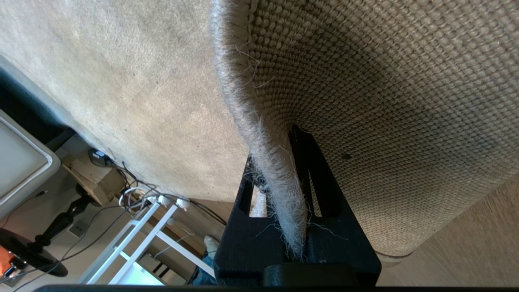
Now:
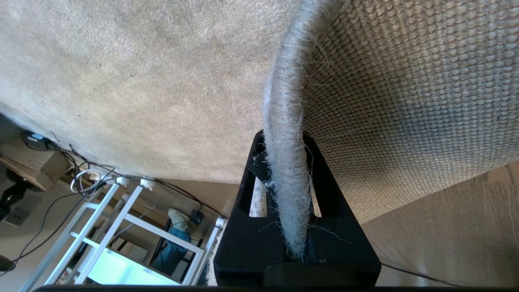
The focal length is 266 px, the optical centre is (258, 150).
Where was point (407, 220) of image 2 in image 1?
[455, 262]
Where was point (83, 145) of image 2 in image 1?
[132, 162]
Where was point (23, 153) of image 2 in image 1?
[87, 167]
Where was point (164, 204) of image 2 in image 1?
[203, 231]
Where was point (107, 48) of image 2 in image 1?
[136, 55]
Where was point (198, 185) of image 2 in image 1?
[227, 207]
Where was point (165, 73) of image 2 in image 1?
[182, 76]
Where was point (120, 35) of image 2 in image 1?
[144, 40]
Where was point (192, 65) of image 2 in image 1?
[201, 64]
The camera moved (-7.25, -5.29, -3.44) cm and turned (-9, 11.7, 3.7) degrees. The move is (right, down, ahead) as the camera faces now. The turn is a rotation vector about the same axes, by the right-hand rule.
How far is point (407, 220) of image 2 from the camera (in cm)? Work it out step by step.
Match in image 1: (455, 262)
Lens distortion: small
With the camera's turn undone = (455, 262) rotated by (9, -11.7, -3.7) degrees = (379, 197)
Parallax in x = 379 - 407 = -28 px
Pixels from centre = 379 - 258 = 121 px
Depth = (focal length * move right - pixels from centre * move ahead) / parallax = (266 * (-7.25) - 121 * (-3.44)) / (-28) = (-1928.5 - (-416.24)) / (-28) = -1512.26 / (-28) = 54.0 cm
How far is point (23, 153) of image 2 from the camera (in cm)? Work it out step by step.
Match in image 1: (87, 167)
Lens distortion: small
With the camera's turn undone = (87, 167) rotated by (9, -11.7, -3.7) degrees = (-2, 139)
Parallax in x = -2 - 23 = -25 px
Pixels from centre = -2 - 258 = -260 px
Depth = (focal length * move right - pixels from centre * move ahead) / parallax = (266 * (-7.25) - (-260) * (-3.44)) / (-25) = (-1928.5 - 894.4) / (-25) = -2822.9 / (-25) = 112.9 cm
